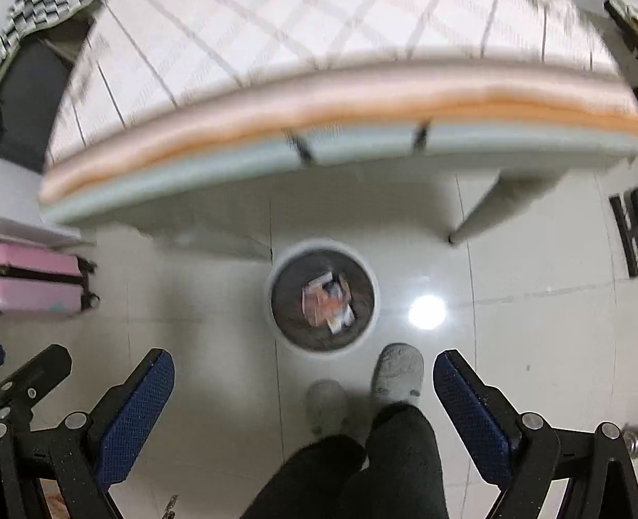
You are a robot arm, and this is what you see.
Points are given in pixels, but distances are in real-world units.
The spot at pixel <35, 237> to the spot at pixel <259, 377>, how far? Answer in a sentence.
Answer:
The real-world distance between the spot at pixel <35, 237> and the spot at pixel <259, 377> is approximately 102.6 cm.
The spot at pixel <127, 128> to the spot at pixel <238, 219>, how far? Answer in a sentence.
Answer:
The real-world distance between the spot at pixel <127, 128> and the spot at pixel <238, 219> is approximately 75.9 cm.
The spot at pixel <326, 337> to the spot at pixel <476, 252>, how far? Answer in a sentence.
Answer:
The real-world distance between the spot at pixel <326, 337> and the spot at pixel <476, 252> is approximately 51.2 cm.
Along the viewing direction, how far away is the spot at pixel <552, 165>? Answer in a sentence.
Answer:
The image puts the spot at pixel <552, 165> at a depth of 23.4 cm.
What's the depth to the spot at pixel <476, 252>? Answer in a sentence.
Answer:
The spot at pixel <476, 252> has a depth from the camera of 88.5 cm.
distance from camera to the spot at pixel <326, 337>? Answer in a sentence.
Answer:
The spot at pixel <326, 337> has a depth from the camera of 81.3 cm.
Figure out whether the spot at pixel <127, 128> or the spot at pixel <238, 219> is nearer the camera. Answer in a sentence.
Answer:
Of the spot at pixel <127, 128> and the spot at pixel <238, 219>, the one nearer the lens is the spot at pixel <127, 128>.
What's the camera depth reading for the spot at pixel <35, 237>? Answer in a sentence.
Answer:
From where the picture was taken, the spot at pixel <35, 237> is about 88.5 cm away.
